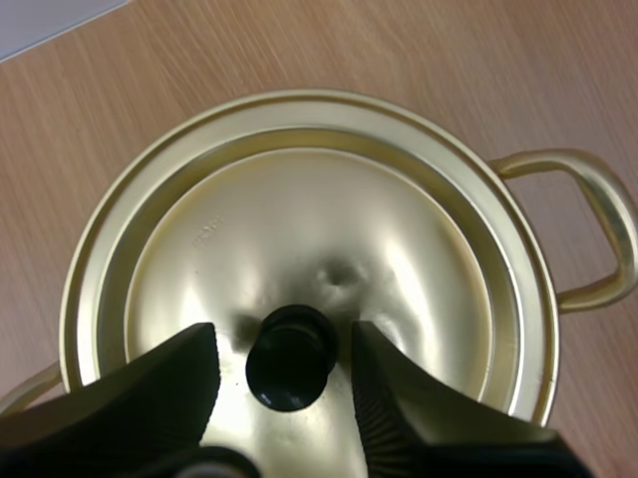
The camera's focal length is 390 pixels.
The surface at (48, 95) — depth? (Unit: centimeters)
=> 20.6
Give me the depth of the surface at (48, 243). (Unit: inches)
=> 8.2
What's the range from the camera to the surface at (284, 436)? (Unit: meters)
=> 0.134
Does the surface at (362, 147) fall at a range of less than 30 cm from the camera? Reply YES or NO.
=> YES
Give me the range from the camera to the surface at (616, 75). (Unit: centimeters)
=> 19.3
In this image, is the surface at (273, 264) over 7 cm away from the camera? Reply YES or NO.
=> YES
